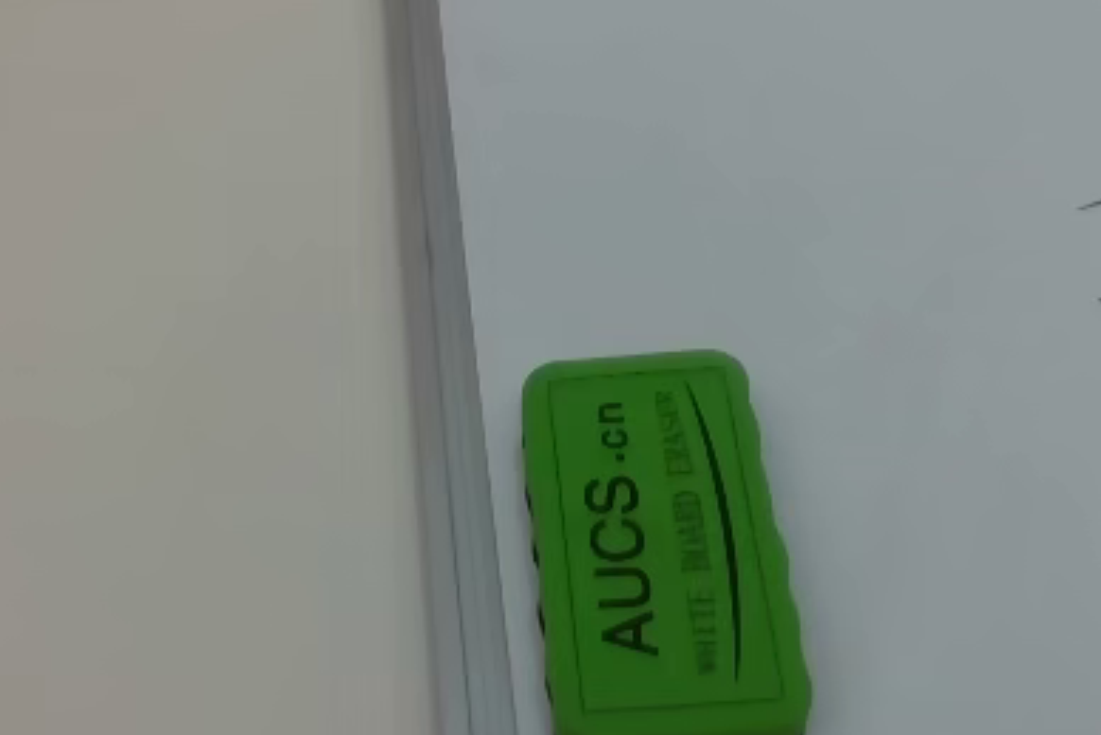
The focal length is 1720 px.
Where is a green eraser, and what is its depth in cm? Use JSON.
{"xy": [673, 634], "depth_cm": 38.4}
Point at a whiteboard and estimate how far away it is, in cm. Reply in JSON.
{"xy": [798, 134], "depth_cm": 51.0}
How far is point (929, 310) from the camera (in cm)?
46.9
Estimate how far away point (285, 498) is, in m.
0.438
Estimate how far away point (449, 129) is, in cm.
51.7
